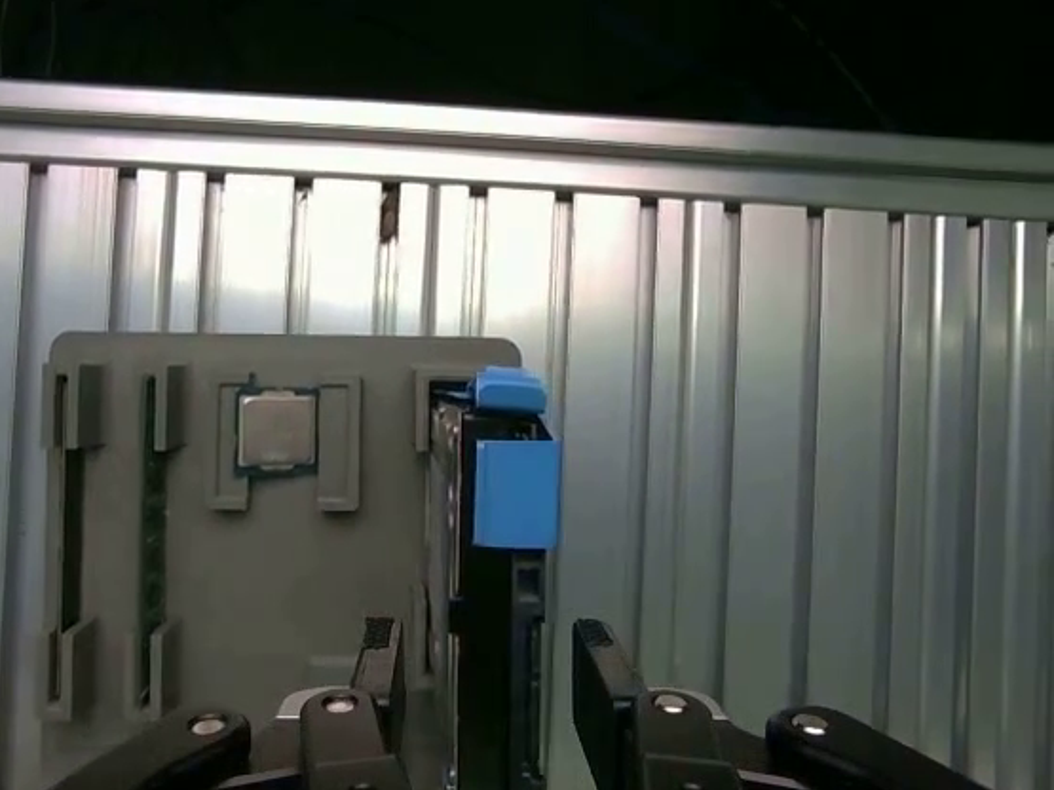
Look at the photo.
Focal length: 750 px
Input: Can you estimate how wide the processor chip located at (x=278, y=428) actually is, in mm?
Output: 33 millimeters
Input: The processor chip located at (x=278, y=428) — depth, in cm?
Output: 32.2 centimeters
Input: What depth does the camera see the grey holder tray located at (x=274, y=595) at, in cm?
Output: 32.9 centimeters
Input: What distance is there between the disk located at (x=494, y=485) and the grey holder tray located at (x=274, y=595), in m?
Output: 0.186 meters
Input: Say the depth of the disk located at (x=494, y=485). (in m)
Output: 0.181 meters
